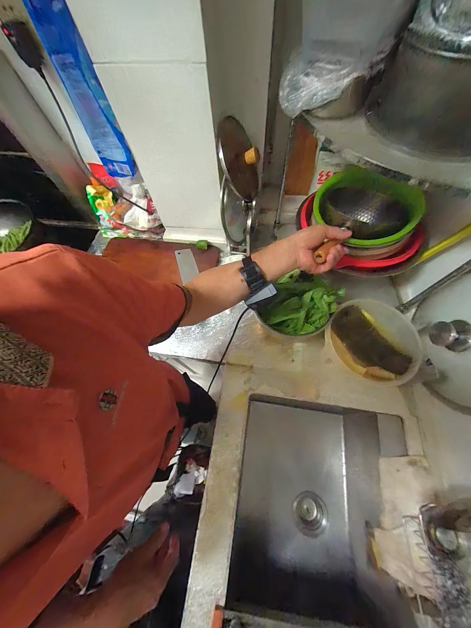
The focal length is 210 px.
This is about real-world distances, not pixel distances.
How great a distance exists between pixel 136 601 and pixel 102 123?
35.85 inches

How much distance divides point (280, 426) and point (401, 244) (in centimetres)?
70.8

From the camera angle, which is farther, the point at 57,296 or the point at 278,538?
the point at 278,538

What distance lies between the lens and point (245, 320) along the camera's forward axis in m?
0.699

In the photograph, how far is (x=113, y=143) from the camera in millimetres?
534

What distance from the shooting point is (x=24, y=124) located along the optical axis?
2.005 feet

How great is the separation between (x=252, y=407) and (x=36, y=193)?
3.657ft

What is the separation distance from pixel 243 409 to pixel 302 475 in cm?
40.6

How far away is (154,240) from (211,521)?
902 millimetres

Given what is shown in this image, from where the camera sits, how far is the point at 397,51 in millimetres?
343

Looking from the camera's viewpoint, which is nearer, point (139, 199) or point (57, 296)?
point (57, 296)

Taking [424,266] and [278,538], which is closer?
[424,266]

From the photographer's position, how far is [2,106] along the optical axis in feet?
1.884

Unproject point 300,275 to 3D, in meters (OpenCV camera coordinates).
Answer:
(0.187, -0.110, 0.610)

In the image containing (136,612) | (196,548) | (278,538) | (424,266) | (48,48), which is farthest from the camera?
(278,538)

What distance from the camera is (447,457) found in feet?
1.619

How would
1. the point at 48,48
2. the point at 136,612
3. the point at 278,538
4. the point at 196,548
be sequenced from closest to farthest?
the point at 136,612
the point at 48,48
the point at 196,548
the point at 278,538

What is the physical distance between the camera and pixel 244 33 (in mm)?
362

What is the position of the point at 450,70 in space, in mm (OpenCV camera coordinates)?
(302, -342, 298)

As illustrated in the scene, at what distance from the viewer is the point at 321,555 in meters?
0.618

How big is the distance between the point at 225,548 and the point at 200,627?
0.126 meters

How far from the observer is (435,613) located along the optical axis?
38.9cm

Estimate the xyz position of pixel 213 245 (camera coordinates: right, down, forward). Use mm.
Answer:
(-82, -259, 802)
